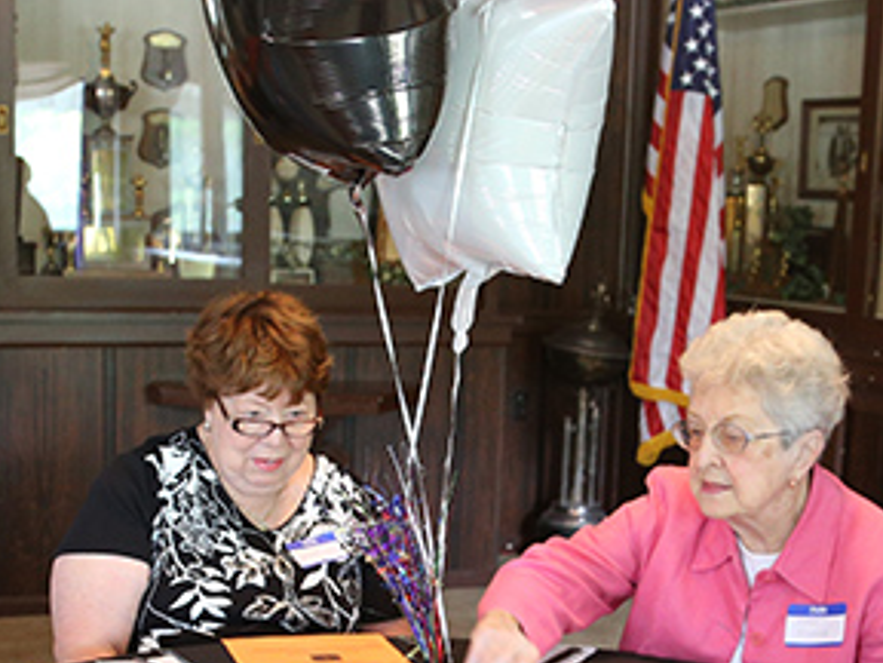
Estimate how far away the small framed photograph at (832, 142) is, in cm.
556.2
